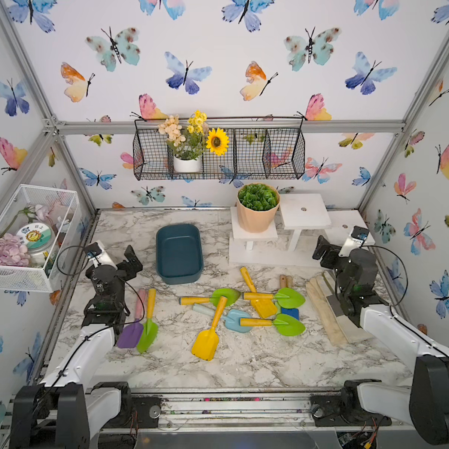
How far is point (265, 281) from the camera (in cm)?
101.2
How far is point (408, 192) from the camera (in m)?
0.973
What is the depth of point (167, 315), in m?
0.931
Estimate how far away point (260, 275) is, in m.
1.026
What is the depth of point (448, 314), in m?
0.803
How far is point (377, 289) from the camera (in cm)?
99.4
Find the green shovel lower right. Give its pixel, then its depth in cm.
(287, 324), 88.9 cm
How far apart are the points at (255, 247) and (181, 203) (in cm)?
40.1
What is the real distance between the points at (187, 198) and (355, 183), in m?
0.706
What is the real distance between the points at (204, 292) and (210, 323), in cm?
12.0
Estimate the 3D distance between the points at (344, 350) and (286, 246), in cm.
40.2
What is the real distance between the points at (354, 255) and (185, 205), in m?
0.785
